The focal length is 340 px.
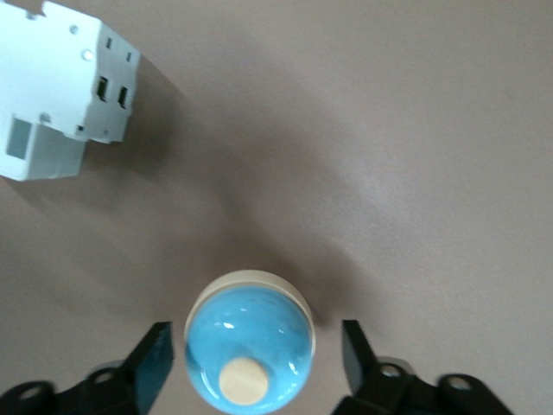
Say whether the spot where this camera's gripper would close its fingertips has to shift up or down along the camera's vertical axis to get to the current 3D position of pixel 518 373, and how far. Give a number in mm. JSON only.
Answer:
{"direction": "down", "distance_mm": 26}

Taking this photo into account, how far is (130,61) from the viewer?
14.5cm

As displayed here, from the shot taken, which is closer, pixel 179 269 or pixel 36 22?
pixel 36 22

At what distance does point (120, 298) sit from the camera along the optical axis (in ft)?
0.55

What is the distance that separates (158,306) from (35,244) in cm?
6.8

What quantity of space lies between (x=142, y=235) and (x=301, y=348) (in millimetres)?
92

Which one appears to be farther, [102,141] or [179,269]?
[179,269]

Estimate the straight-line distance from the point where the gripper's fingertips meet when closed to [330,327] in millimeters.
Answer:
38

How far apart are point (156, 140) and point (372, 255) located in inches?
4.63

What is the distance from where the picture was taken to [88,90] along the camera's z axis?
122mm

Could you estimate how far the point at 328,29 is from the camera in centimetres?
14.9

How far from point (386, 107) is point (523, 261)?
103 mm

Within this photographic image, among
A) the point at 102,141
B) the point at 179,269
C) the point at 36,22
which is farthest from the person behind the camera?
the point at 179,269

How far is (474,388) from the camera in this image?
0.10m

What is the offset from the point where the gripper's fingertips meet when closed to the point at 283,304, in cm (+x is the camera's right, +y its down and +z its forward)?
(1.3, -1.7, -1.4)

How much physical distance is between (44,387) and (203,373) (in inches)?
2.32

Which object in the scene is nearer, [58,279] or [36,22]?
[36,22]

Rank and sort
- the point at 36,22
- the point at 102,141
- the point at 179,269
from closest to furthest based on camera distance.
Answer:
the point at 36,22 → the point at 102,141 → the point at 179,269

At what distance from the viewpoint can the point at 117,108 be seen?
0.471 ft

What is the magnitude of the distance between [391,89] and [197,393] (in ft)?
0.60

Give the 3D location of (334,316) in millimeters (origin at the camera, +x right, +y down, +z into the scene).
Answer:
(29, 54, 169)

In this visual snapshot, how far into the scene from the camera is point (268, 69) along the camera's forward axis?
0.15 metres

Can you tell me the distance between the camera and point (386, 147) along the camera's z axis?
6.16 inches

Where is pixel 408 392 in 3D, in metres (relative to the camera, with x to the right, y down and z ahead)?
(0.039, 0.055, 0.100)

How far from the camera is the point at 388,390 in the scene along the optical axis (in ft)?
0.32

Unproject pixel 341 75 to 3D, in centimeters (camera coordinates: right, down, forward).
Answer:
(2.9, -6.1, 15.2)

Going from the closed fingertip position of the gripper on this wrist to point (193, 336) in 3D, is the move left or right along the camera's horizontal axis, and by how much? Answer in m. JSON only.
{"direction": "left", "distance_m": 0.027}
